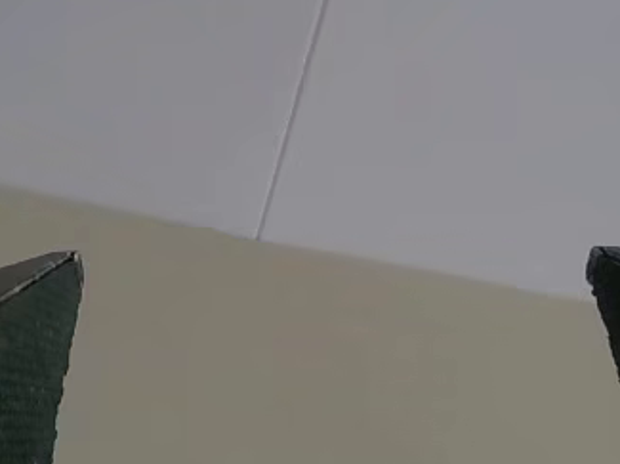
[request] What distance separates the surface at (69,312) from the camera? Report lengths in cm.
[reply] Roughly 10.0 cm
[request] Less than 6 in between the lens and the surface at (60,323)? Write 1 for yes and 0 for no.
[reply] 1
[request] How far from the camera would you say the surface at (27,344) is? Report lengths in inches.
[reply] Roughly 3.2 in
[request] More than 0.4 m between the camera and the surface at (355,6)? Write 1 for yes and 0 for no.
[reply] 1
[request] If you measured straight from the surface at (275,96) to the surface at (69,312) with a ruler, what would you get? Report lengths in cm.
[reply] Roughly 56.8 cm
